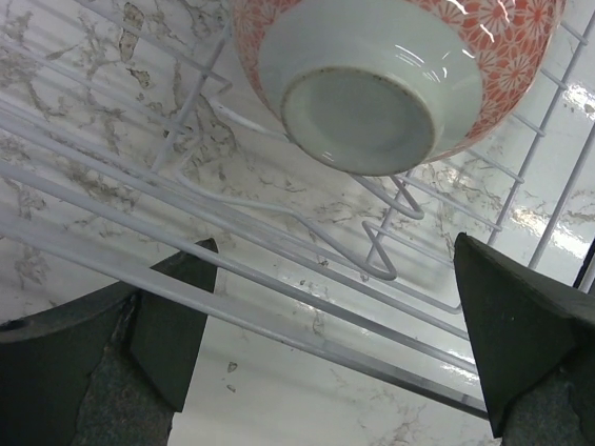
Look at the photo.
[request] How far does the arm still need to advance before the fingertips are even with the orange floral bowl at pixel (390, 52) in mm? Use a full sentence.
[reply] The along-axis distance from the fingertips to the orange floral bowl at pixel (390, 52) works out to 12 millimeters.
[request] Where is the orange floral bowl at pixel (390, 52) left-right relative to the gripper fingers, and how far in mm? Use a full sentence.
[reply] Centering the tool tip on the orange floral bowl at pixel (390, 52) calls for a sideways translation of 14 millimeters to the right.
